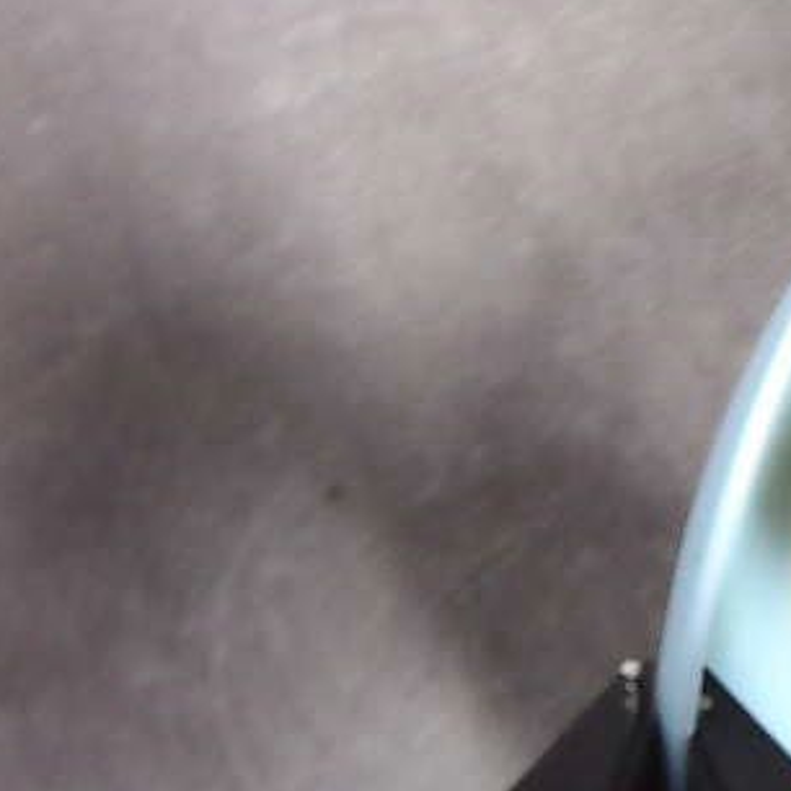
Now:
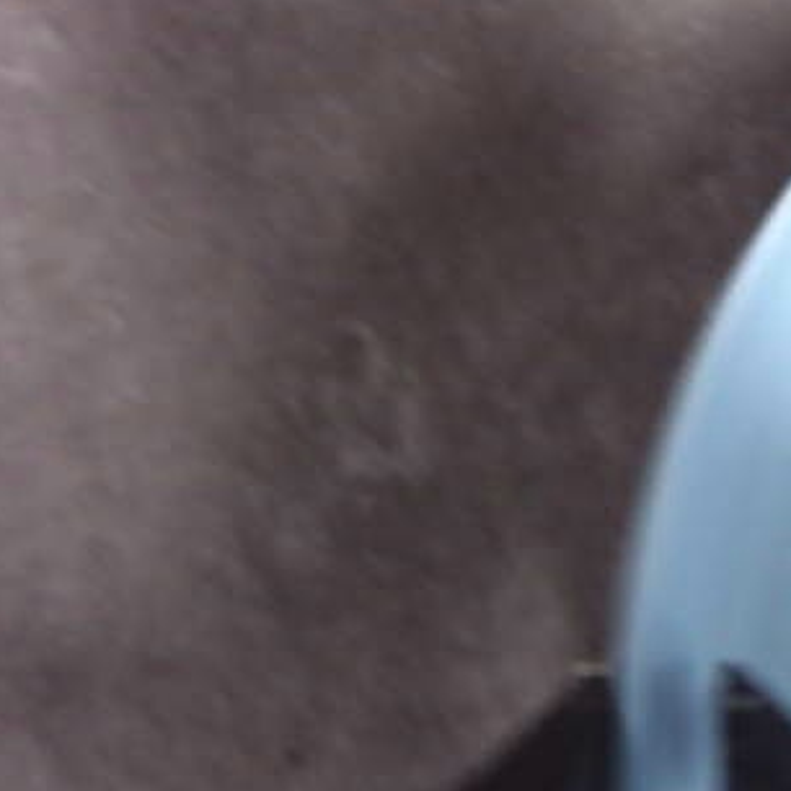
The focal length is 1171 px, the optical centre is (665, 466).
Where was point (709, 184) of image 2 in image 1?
[69, 360]
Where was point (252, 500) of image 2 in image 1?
out of view
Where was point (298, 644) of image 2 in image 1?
out of view
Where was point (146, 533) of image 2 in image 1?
out of view
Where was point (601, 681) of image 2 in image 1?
on the gripper
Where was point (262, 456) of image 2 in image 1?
out of view
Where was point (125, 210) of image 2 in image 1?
out of view
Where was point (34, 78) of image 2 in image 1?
out of view
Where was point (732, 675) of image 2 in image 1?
on the gripper
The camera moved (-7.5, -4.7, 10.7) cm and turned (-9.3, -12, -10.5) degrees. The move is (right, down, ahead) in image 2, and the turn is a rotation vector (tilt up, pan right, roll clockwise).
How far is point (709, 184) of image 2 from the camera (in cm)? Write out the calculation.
In image 1: (69, 360)
Lens distortion: small
Without the rotation = (69, 360) rotated by (9.3, 12, 10.5) degrees = (381, 98)
Parallax in x = 381 - 709 = -328 px
Pixels from centre = 381 - 665 = -284 px
Depth = (focal length * move right - pixels from centre * move ahead) / parallax = (1171 * (-7.5) - (-284) * 10.7) / (-328) = (-8782.5 - (-3038.8)) / (-328) = -5743.7 / (-328) = 17.5 cm
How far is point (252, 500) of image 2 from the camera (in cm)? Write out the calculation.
In image 1: out of view, so can't triangulate
Depth by eye ~ 16.8 cm
